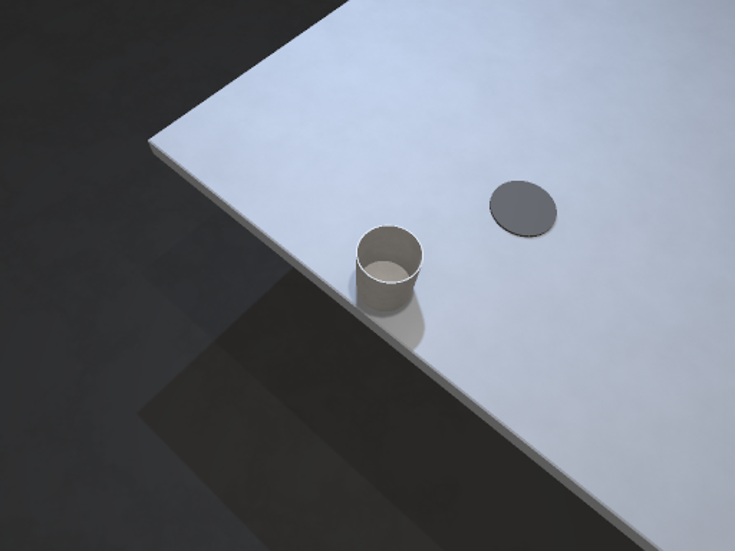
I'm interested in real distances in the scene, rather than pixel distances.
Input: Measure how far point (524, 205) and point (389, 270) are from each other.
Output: 20.0 cm
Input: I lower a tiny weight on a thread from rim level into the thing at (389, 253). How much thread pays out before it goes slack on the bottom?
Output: 7.2 cm
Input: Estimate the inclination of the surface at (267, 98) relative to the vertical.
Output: 90°
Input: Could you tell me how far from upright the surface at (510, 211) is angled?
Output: 90°
